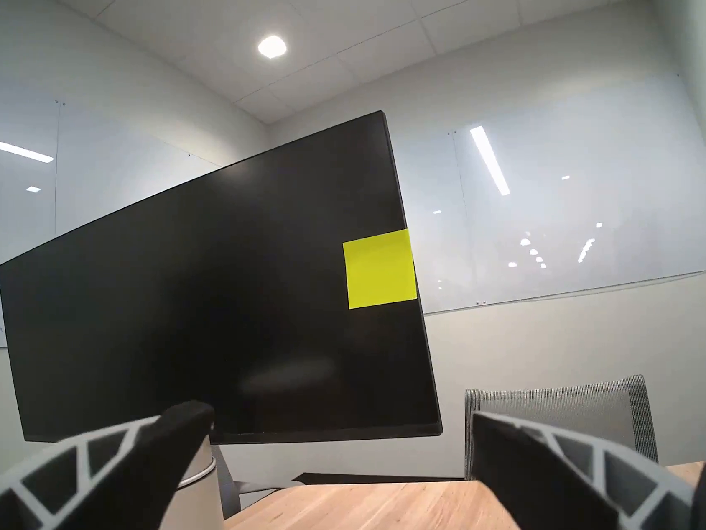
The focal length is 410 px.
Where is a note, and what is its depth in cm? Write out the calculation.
Pixel: (379, 270)
Edge pixels: (373, 235), (384, 304)
Apparent size = sqrt((384 - 373)**2 + (304 - 235)**2) = 70 px
Actual size ~ 7.6 cm
Distance = focal length * actual size / apparent size = 410 * 7.6 / 70 = 44.5 cm
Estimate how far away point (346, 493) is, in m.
0.91
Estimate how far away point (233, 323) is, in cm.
51.8
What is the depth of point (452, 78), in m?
2.78
